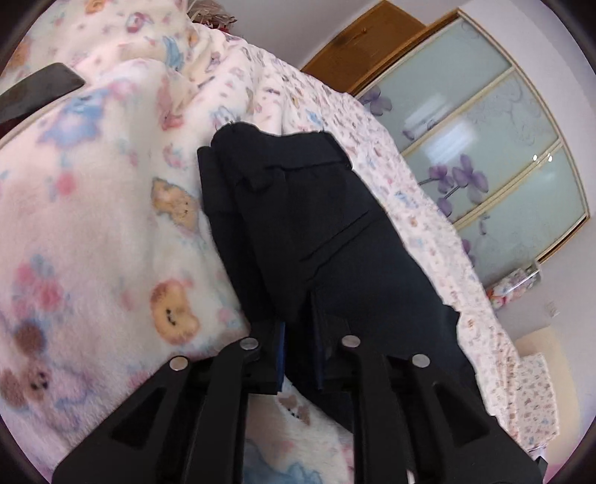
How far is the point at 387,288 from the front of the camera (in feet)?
0.547

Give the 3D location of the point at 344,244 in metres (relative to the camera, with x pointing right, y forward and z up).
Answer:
(0.035, 0.166, -0.001)

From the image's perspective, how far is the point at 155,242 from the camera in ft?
0.238

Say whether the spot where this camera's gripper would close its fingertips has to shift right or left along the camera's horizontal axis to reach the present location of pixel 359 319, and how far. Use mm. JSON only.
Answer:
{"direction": "right", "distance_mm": 42}

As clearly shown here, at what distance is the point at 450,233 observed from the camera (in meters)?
1.020

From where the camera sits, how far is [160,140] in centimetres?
10.5

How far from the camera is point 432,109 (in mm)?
1551

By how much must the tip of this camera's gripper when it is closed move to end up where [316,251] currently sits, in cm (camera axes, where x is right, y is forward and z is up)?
(1.3, 1.6, 3.0)

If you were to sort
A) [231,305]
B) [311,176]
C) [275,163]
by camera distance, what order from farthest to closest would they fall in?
[311,176]
[275,163]
[231,305]

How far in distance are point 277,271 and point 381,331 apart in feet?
0.301

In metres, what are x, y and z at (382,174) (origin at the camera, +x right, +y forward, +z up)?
(0.199, 0.490, 0.160)

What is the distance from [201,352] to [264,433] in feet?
0.142

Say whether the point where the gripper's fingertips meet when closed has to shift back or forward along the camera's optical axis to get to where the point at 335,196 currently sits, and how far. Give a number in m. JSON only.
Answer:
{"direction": "forward", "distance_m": 0.054}

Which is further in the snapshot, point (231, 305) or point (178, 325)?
point (231, 305)

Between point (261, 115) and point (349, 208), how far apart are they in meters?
0.139

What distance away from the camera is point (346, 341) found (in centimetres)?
7.7

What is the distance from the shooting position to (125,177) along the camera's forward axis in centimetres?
6.5

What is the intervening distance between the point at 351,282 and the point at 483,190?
2.230 m

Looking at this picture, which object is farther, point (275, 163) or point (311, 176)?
point (311, 176)

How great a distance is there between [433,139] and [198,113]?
217.0 cm

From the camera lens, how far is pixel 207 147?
0.420 feet

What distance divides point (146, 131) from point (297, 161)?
0.117m

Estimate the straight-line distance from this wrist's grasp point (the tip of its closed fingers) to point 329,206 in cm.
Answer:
8.0

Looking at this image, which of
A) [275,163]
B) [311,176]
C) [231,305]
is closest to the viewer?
[231,305]

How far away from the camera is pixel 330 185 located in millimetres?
189

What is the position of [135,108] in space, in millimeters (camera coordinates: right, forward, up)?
(-76, 73, 63)

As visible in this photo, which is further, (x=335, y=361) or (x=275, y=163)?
(x=275, y=163)
